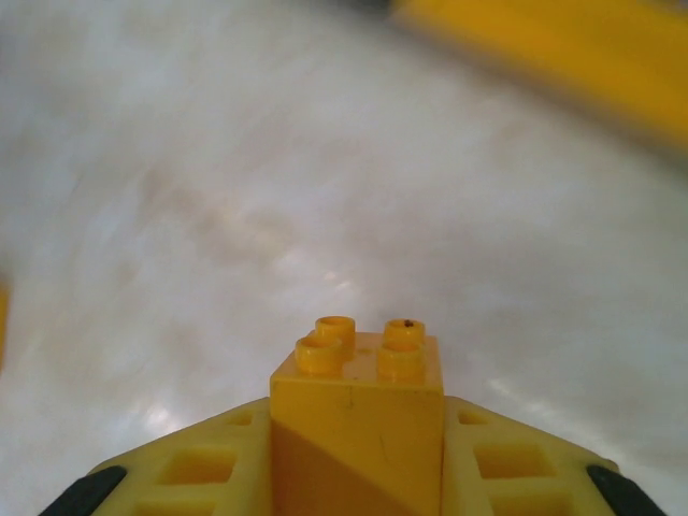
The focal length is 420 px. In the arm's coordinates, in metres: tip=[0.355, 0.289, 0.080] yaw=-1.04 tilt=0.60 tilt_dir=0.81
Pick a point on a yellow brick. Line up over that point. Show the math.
Yellow brick: pixel (357, 413)
Spot straight below the gripper: (347, 422)
Gap right in the image ≈ 0.006 m
Gap up in the image ≈ 0.006 m
Image right, in the arm's axes = (cos(yaw), sin(yaw)) = (cos(-1.04), sin(-1.04)) = (0.506, -0.862)
Image up, in the arm's axes = (-sin(yaw), cos(yaw)) = (0.862, 0.506)
Move = gap right × image right + gap up × image up = 0.006 × (0.506, -0.862) + 0.006 × (0.862, 0.506) = (0.008, -0.002) m
Target = tip + move = (0.355, 0.289) + (0.008, -0.002) = (0.363, 0.287) m
Distance to move = √(0.008² + (-0.002)²) = 0.008 m
Lined up before moving (within 0.02 m)? 0.008 < 0.02, so yes
